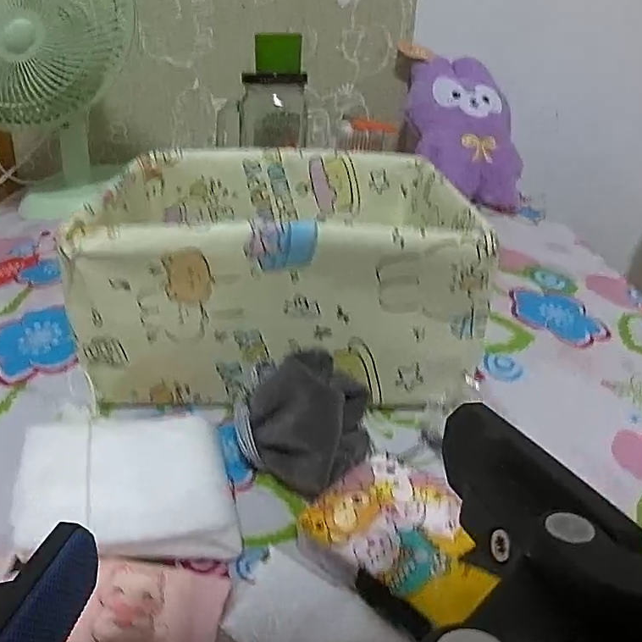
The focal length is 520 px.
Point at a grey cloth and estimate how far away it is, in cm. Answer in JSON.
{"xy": [301, 432], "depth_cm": 20.0}
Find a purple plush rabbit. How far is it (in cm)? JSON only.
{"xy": [457, 111], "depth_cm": 53.4}
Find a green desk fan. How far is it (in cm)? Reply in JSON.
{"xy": [34, 27], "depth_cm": 34.6}
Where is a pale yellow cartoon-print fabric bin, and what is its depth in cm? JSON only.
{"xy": [213, 263], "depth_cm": 20.6}
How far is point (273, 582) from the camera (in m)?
0.17
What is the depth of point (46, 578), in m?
0.09
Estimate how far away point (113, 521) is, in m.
0.17
